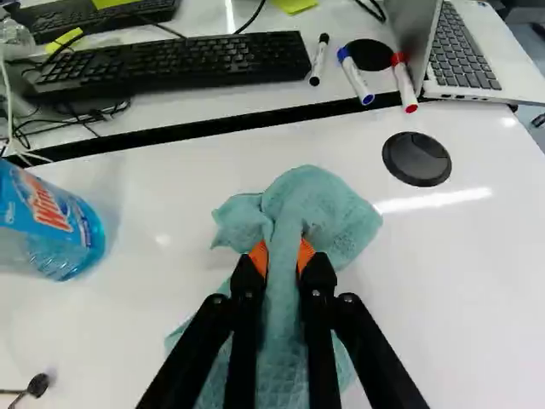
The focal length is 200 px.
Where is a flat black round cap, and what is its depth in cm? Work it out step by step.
Position in the image: (417, 158)
Opposite edges: (382, 147), (451, 170)
Size in pixels = √((451 − 382)² + (170 − 147)²) = 73 px
Real size ≈ 9.1 cm
Depth = focal length × real size / size in pixels = 200 × 9.1 / 73 = 24.9 cm
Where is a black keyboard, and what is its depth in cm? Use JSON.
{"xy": [170, 63], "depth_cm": 31.4}
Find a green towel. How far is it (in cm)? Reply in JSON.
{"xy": [318, 199], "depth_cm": 17.8}
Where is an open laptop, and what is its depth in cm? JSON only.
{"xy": [461, 56], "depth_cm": 32.6}
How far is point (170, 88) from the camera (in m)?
0.331
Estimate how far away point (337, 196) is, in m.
0.180
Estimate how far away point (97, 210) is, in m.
0.259
